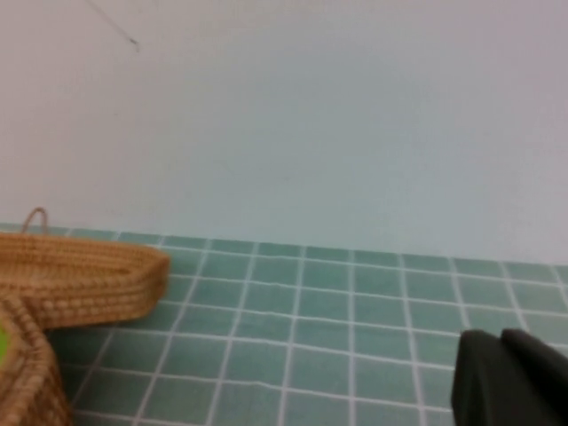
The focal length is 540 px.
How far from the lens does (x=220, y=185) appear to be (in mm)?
513

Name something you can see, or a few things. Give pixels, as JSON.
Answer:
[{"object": "lid", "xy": [80, 276]}]

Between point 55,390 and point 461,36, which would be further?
point 461,36

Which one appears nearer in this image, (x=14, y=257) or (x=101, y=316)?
(x=101, y=316)

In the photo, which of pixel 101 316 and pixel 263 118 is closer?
pixel 101 316

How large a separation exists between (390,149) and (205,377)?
0.25m

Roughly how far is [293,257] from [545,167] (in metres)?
0.24

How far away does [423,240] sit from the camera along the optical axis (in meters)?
0.53

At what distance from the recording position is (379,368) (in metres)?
0.41

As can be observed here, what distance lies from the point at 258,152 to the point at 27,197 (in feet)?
0.78

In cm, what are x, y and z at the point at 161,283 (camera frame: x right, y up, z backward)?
(-9.1, -4.4, -40.5)

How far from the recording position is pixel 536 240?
517mm

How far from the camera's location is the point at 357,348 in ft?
1.39

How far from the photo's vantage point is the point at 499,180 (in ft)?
1.59

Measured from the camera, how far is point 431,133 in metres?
0.47

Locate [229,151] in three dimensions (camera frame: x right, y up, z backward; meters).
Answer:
(-0.048, 0.067, -0.491)

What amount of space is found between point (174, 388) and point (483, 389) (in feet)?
1.06

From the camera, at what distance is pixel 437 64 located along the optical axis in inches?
16.99
